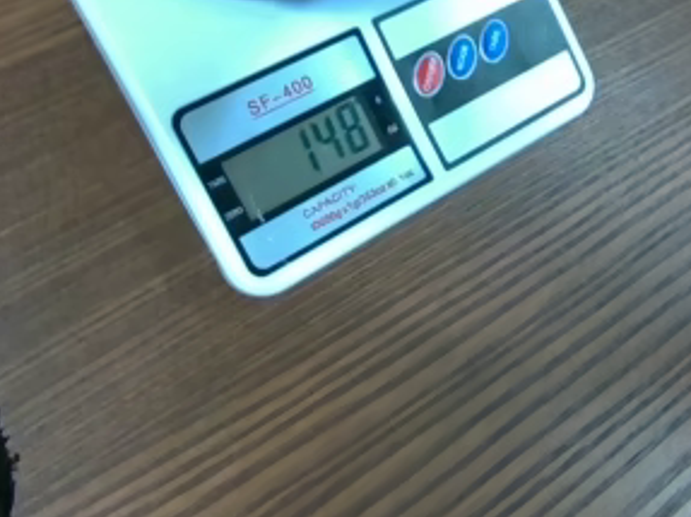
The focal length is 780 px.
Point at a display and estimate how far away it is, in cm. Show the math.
Location: (328, 140)
Endpoints: (238, 192), (371, 119)
Apparent span = sqrt((371 - 238)^2 + (192 - 119)^2) = 152 px
True span ≈ 4.9 cm
Distance = focal length * true span / apparent span = 780 * 4.9 / 152 = 25.1 cm
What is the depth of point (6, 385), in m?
0.22
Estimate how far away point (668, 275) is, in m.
0.30
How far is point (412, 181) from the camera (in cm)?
25.5
